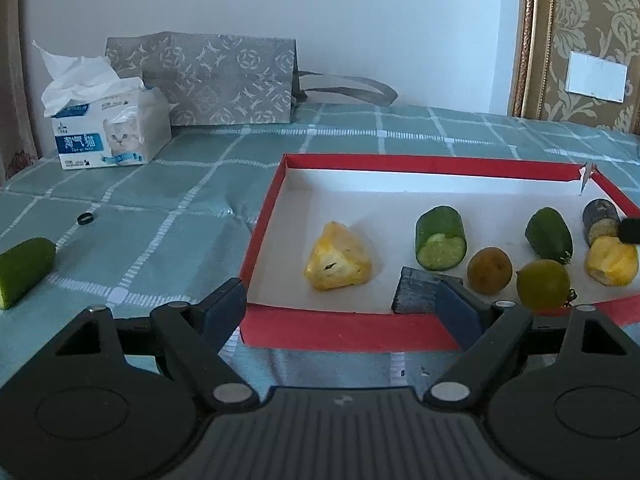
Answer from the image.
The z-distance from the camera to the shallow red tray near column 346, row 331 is 16.8 centimetres.
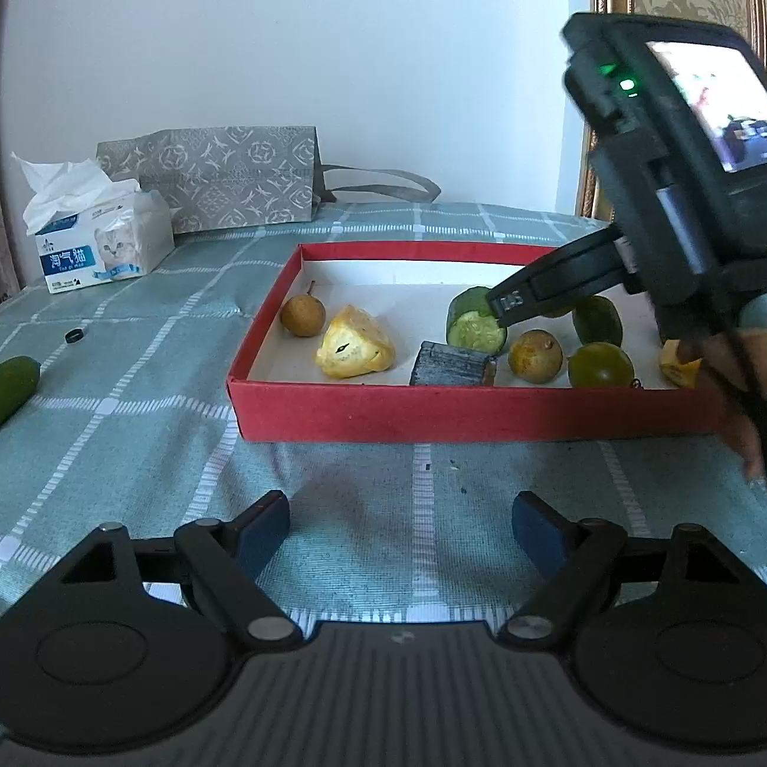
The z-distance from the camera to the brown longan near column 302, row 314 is 25.4 centimetres.
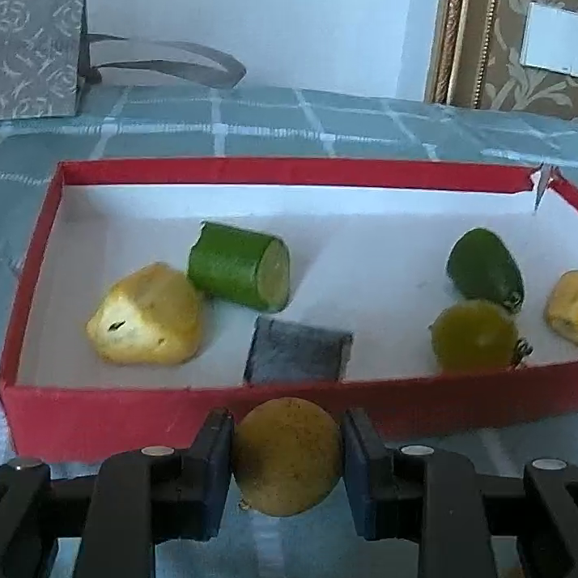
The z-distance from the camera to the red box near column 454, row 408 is 20.5 centimetres.
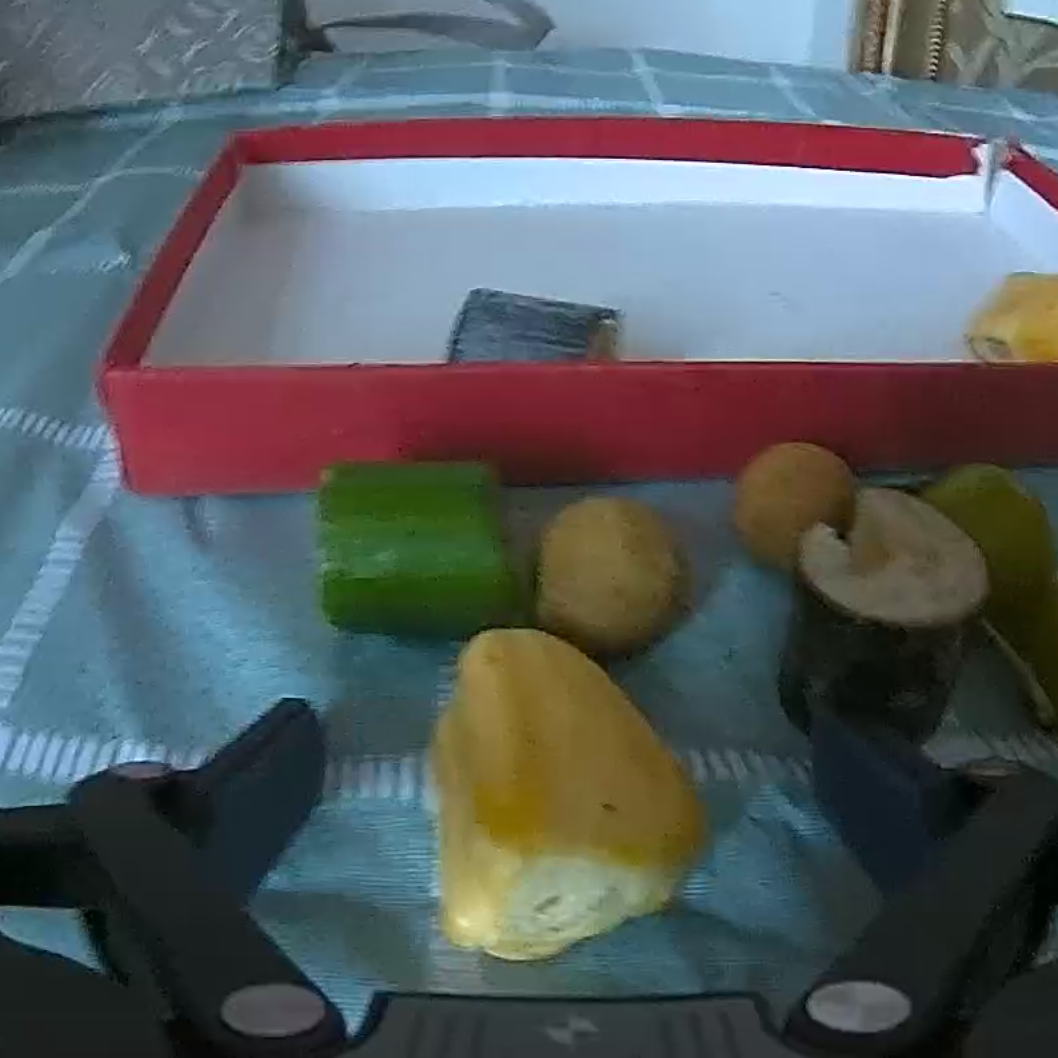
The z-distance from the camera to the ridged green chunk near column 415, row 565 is 16.9 centimetres.
